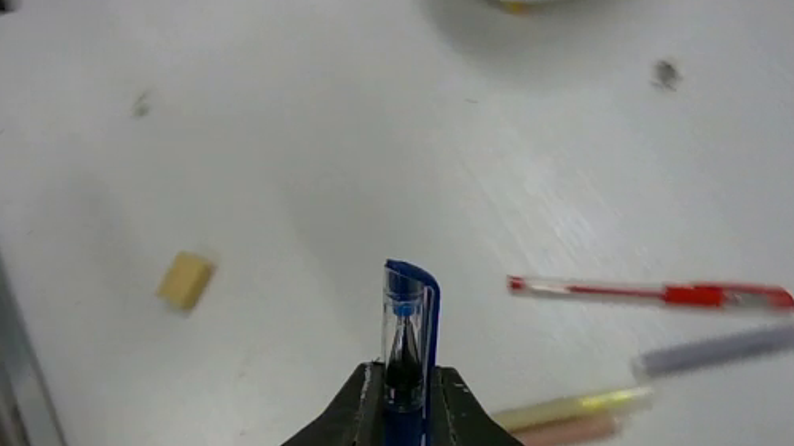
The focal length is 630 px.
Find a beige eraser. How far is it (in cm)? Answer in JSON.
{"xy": [183, 284], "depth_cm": 39.0}
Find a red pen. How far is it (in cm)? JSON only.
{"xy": [677, 294], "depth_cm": 33.3}
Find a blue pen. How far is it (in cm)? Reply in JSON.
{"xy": [408, 286], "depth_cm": 13.6}
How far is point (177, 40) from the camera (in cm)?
45.3
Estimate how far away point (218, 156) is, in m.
0.419
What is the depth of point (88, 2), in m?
0.483
